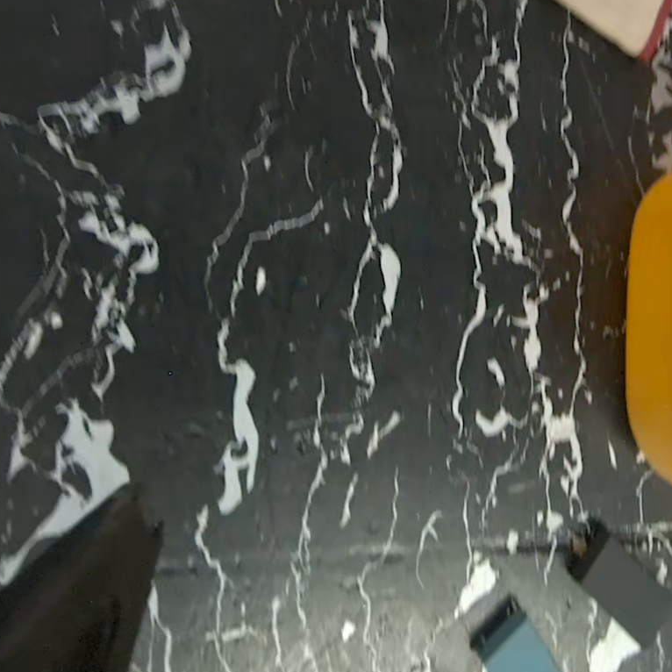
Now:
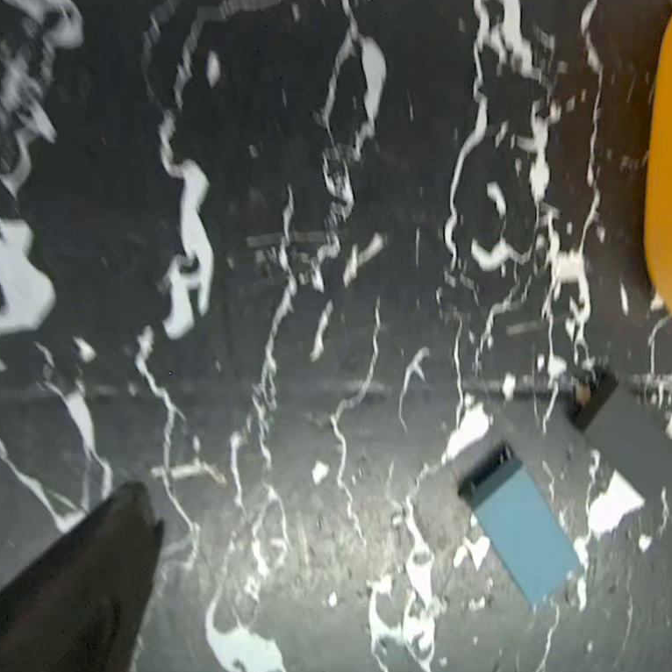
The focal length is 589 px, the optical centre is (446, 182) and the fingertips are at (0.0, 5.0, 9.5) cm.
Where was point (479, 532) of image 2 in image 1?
out of view
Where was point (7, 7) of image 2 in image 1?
[102, 246]
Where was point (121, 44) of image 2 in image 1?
[189, 267]
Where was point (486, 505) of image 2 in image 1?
[495, 657]
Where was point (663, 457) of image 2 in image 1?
[656, 602]
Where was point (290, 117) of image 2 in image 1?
[322, 316]
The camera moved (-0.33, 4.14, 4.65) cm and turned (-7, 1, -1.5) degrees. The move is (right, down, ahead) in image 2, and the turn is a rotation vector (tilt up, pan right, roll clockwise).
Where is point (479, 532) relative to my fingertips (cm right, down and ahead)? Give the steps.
Same point in image 1: out of view, so can't triangulate
Estimated depth ≈ 22.1 cm
Right of the camera ≈ 1.2 cm
Down from the camera ≈ 12.3 cm
From the fingertips = (right, down, depth) − fingertips = (1.2, 12.3, 22.1) − (0.0, 5.0, 9.5) = (1.2, 7.3, 12.6) cm
If I closed now, would that point be between the fingertips? no
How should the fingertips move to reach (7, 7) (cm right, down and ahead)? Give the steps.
Same point in image 1: (102, 246)
Lens distortion: small, but non-square pixels can throw off triangulation
Estimated depth ≈ 17.7 cm
Right of the camera ≈ -13.2 cm
Down from the camera ≈ -4.9 cm
From the fingertips = (right, down, depth) − fingertips = (-13.2, -4.9, 17.7) − (0.0, 5.0, 9.5) = (-13.2, -9.9, 8.2) cm
If I closed now, would that point be between the fingertips? no
